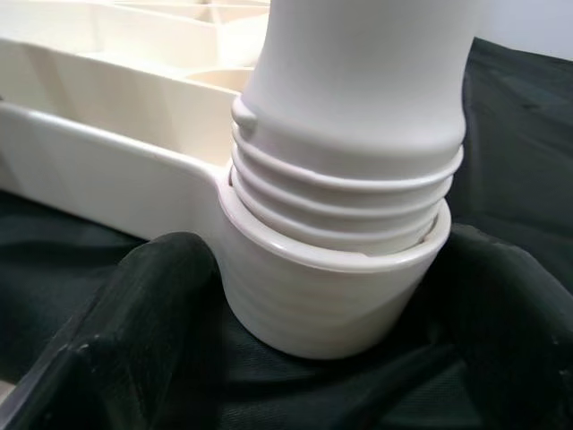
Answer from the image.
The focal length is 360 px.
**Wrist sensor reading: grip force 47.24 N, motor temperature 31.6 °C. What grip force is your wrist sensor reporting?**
47.24 N

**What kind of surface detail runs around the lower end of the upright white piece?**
Raised ridges, like screw threads, run around it.

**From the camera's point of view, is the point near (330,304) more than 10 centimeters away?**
No.

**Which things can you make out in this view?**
White ridged piece, white plastic frame with round cup, black gripper fingers, black sheet

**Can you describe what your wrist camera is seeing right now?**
A white plastic piece with ridges around its end sits in a round white cup joined to a larger white plastic frame, with dark gripper fingers on either side and black material underneath.

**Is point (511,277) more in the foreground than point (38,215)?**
Yes.

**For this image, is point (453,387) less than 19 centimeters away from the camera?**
Yes.

